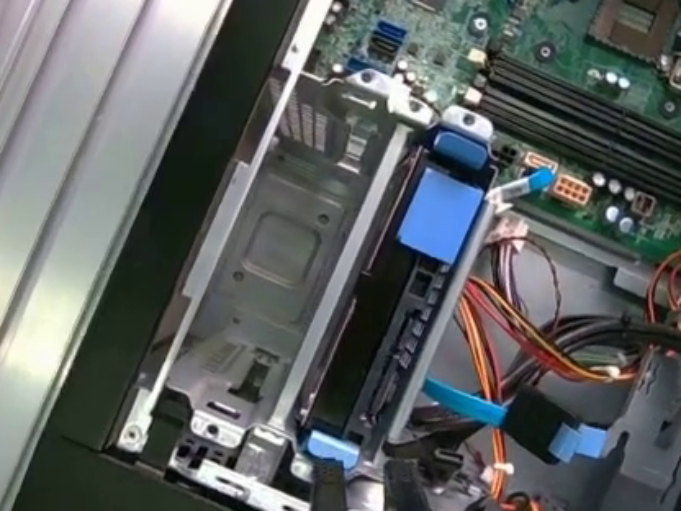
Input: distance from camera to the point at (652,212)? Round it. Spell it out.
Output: thirty-six centimetres
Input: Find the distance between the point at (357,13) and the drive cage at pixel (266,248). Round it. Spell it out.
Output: fourteen centimetres
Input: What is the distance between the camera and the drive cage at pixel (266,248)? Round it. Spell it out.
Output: thirty-seven centimetres
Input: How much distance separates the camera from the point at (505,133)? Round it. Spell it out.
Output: thirty-six centimetres
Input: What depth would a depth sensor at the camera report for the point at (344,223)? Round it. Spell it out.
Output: thirty-seven centimetres
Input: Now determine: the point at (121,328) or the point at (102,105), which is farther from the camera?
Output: the point at (102,105)
